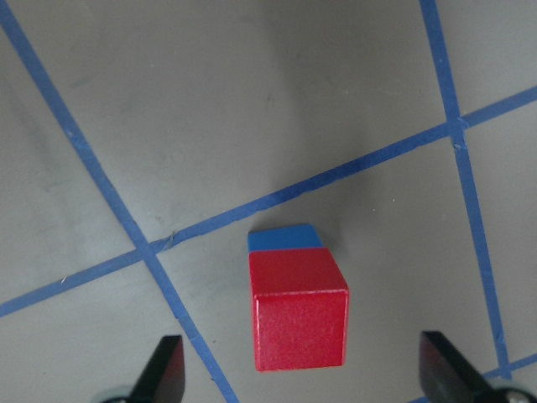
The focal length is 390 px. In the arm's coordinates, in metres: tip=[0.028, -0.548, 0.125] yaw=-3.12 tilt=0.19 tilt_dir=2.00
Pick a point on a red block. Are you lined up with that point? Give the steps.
Red block: at (299, 285)
Going straight down, the gripper lands at: (287, 292)
Error right in the picture ≈ 0.006 m
Error up in the picture ≈ 0.002 m
Picture right, in the arm's axes = (cos(yaw), sin(yaw)) = (cos(-3.12), sin(-3.12)) = (-1.000, -0.022)
Picture up, in the arm's axes = (-sin(yaw), cos(yaw)) = (0.022, -1.000)
Move = error right × picture right + error up × picture up = 0.006 × (-1.000, -0.022) + 0.002 × (0.022, -1.000) = (-0.006, -0.002) m
Target = tip + move = (0.028, -0.548) + (-0.006, -0.002) = (0.022, -0.550) m
Length of the move = √((-0.006)² + (-0.002)²) = 0.006 m
Lined up (within 0.02 m)? 0.006 < 0.02, so yes
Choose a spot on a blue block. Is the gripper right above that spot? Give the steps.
Blue block: at (297, 237)
Going straight down, the gripper lands at: (287, 292)
Error right in the picture ≈ 0.016 m
Error up in the picture ≈ 0.001 m
Picture right, in the arm's axes = (cos(yaw), sin(yaw)) = (cos(-3.12), sin(-3.12)) = (-1.000, -0.022)
Picture up, in the arm's axes = (-sin(yaw), cos(yaw)) = (0.022, -1.000)
Move = error right × picture right + error up × picture up = 0.016 × (-1.000, -0.022) + 0.001 × (0.022, -1.000) = (-0.016, -0.001) m
Target = tip + move = (0.028, -0.548) + (-0.016, -0.001) = (0.012, -0.549) m
Length of the move = √((-0.016)² + (-0.001)²) = 0.016 m
Lined up (within 0.02 m)? 0.016 < 0.02, so yes
